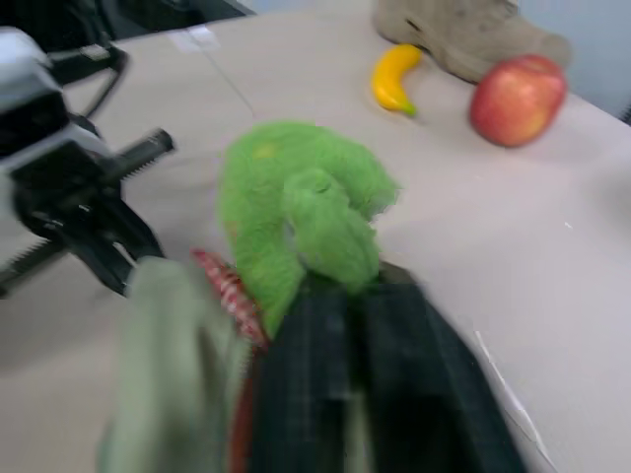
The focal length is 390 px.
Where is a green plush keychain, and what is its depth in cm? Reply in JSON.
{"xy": [303, 191], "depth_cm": 8.8}
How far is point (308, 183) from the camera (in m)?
0.090
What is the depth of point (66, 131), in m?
0.191
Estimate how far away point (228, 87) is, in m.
0.452
